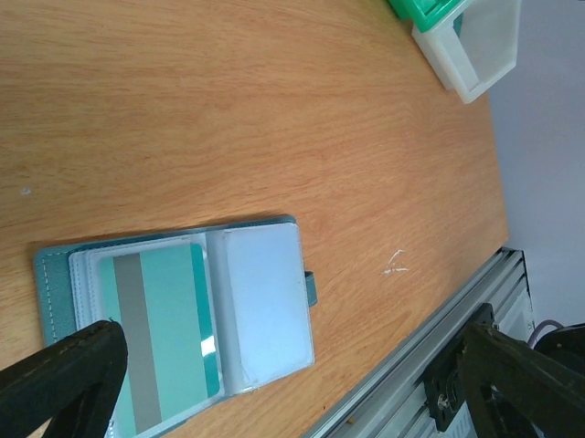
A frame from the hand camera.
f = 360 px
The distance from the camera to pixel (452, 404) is 389 millimeters.
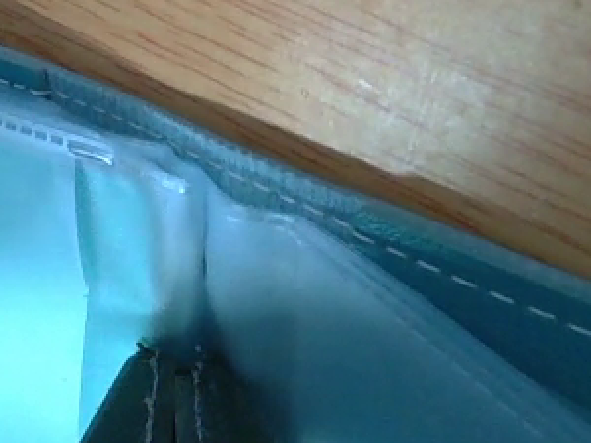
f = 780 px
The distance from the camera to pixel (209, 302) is 86 millimeters.
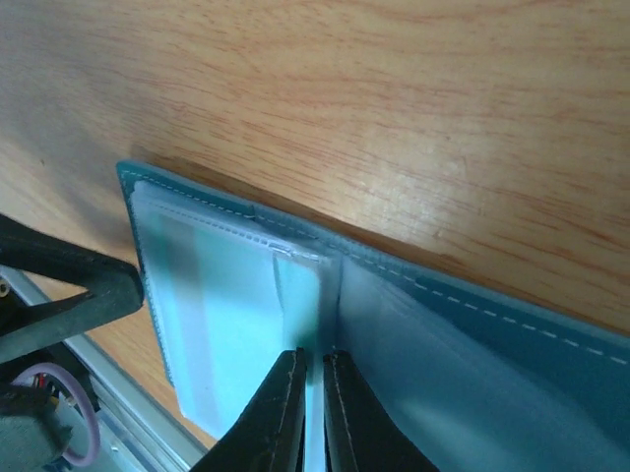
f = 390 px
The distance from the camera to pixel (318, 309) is 83 millimeters.
